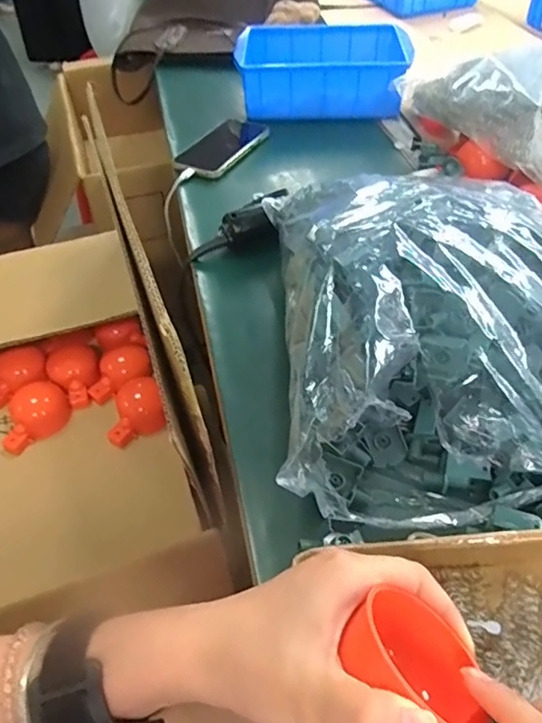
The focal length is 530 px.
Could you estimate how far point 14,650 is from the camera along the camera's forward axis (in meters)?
0.249

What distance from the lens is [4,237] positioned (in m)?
1.003

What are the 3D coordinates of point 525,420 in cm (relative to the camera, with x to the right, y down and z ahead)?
(16.9, 3.9, 35.1)

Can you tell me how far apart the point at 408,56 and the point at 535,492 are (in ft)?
2.072

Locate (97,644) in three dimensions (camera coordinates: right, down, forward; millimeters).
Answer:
(-80, 130, 244)

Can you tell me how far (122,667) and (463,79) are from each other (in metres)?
0.668

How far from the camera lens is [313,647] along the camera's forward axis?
213mm

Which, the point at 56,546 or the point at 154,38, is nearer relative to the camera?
the point at 56,546

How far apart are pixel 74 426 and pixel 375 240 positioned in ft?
1.311

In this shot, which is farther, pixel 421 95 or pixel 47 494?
pixel 421 95

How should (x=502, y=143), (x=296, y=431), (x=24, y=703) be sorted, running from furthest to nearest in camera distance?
(x=502, y=143) → (x=296, y=431) → (x=24, y=703)

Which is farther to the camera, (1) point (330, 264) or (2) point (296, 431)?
(1) point (330, 264)

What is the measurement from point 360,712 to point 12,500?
0.487 metres

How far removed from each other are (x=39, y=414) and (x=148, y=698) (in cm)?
41.7

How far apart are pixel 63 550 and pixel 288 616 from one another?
1.291ft

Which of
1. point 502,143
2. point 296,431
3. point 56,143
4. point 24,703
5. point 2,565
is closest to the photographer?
point 24,703

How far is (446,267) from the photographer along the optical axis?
388 millimetres

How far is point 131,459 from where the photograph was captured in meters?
0.581

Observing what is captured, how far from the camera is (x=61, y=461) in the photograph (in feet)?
1.918

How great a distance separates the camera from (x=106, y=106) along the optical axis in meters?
1.194

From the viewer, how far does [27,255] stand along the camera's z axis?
0.718 metres

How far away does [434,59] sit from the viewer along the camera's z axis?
3.264 ft

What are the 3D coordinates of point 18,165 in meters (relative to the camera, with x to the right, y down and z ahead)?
(-0.420, -0.326, 0.882)
